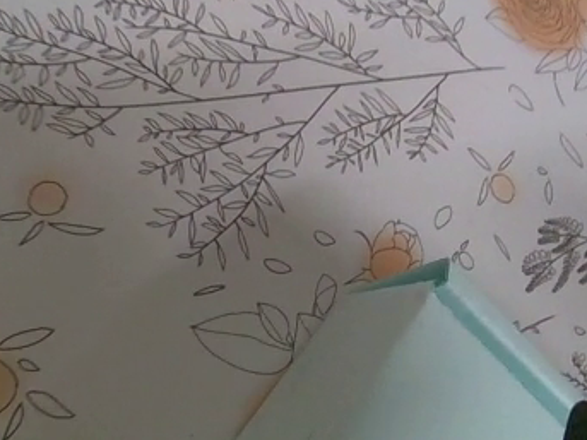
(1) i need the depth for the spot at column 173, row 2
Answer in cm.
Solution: 17.2 centimeters, roughly.
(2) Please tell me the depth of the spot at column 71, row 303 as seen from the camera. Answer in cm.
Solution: 14.5 centimeters from the camera.
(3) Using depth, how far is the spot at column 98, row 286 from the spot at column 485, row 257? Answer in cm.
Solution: About 11.1 centimeters, straight-line.
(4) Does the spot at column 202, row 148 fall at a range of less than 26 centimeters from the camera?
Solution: Yes.
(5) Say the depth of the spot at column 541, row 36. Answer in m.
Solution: It's 0.229 meters away.
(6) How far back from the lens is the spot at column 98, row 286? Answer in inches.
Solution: Looks like 5.8 inches.
